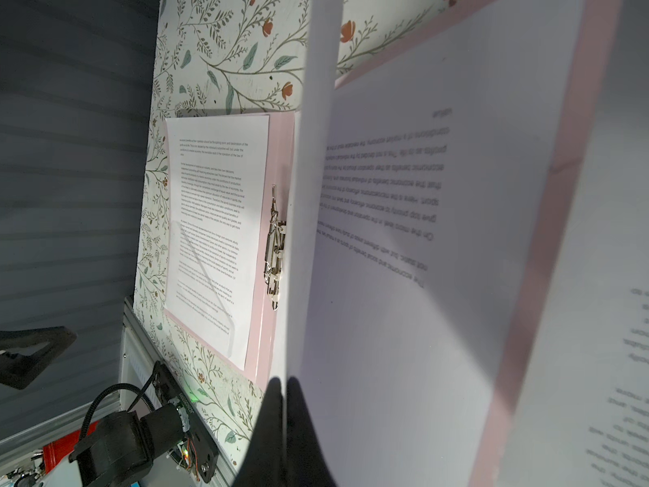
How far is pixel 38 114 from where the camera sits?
368mm

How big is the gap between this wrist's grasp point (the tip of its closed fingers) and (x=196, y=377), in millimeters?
418

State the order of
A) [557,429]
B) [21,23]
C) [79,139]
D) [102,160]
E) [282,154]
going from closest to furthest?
[557,429] < [282,154] < [21,23] < [79,139] < [102,160]

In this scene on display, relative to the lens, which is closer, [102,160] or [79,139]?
[79,139]

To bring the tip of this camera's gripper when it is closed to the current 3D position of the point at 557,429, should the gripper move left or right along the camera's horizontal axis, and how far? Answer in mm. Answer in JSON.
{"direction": "right", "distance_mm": 152}

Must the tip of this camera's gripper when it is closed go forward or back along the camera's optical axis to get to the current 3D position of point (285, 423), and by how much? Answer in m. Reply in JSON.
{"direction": "back", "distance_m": 0.022}

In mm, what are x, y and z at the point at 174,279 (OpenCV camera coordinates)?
(-259, 57, 438)

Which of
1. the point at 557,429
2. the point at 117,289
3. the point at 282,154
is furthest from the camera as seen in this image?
the point at 117,289

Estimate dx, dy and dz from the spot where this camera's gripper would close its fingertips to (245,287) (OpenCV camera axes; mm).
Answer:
(-86, 3, 241)

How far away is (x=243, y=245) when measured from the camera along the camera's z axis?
33.1 centimetres

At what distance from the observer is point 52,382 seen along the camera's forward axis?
21.14 inches

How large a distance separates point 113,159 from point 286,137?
422mm

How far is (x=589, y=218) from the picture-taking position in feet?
0.560

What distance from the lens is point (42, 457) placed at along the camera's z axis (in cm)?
55.4

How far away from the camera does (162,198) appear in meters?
0.449

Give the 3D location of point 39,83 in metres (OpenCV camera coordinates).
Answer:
(-0.441, -0.233, 0.357)

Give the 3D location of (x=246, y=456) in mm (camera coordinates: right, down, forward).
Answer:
(-18, 45, 61)

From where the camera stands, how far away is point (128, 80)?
0.449 meters

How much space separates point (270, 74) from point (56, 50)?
14.93 inches

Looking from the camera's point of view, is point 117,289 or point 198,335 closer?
point 198,335

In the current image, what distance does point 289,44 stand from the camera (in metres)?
0.271

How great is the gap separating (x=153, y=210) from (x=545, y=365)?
1.809ft

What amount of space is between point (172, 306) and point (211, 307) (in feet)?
0.391

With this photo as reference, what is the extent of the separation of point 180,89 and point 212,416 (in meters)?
0.478

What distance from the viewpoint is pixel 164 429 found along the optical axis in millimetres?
408

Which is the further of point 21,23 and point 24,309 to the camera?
point 24,309

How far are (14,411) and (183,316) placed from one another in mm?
481
